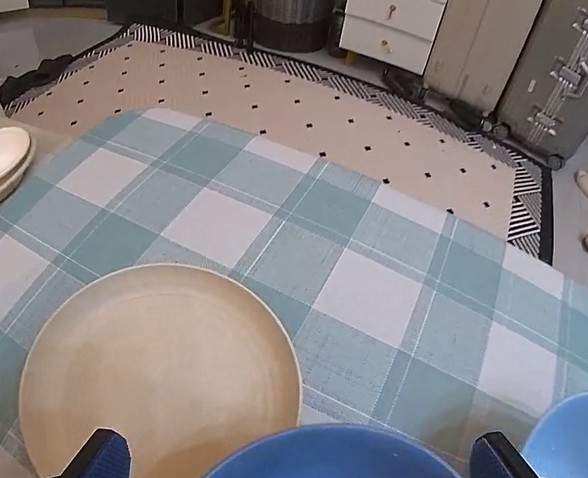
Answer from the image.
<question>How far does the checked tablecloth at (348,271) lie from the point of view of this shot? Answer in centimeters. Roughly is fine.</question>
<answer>40 cm.</answer>
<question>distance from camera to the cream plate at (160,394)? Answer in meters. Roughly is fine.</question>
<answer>0.29 m.</answer>
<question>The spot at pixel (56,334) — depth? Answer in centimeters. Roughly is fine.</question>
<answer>29 cm.</answer>
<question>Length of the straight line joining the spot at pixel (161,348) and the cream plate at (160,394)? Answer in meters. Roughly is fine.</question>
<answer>0.04 m.</answer>
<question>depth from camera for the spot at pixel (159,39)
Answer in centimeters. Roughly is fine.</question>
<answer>191 cm.</answer>
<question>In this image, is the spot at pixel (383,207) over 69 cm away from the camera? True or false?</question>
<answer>False.</answer>
